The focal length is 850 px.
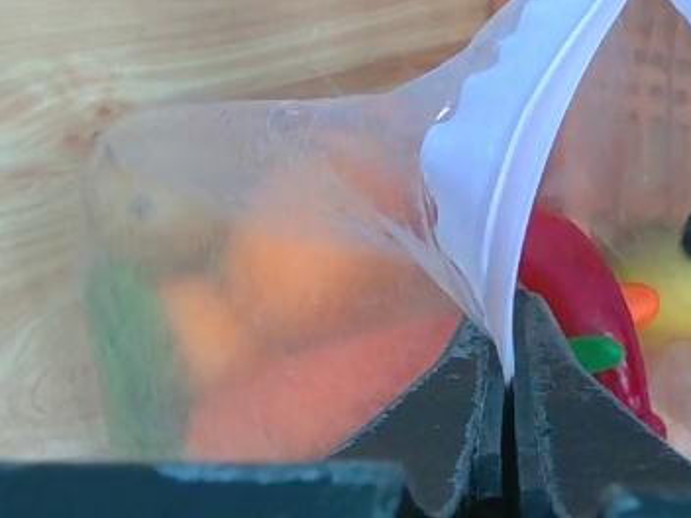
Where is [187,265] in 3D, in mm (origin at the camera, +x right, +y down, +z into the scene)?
(-67, 2, 398)

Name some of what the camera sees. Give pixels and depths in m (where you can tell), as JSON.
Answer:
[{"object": "pale zipper strip", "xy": [562, 77], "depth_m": 0.123}, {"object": "red chilli", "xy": [580, 310]}]

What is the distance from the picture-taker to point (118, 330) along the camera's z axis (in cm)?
39.8

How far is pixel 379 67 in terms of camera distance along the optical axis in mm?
443

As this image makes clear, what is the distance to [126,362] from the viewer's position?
39.7 cm

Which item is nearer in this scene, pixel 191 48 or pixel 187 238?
pixel 187 238

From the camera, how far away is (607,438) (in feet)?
0.273

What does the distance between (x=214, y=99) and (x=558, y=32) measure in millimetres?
318

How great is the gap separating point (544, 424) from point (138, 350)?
0.327m

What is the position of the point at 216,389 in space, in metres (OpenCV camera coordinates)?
(-0.052, 0.056, 0.386)

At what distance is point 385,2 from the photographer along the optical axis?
44.9 centimetres

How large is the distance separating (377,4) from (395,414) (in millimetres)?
386

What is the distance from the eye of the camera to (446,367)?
10.8 centimetres

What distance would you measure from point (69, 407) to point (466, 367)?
1.061 ft

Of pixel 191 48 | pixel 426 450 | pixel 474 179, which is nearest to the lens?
pixel 426 450

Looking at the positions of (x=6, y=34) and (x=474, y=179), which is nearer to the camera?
(x=474, y=179)

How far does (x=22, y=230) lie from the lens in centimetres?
40.5

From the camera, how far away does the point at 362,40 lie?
44.4 centimetres
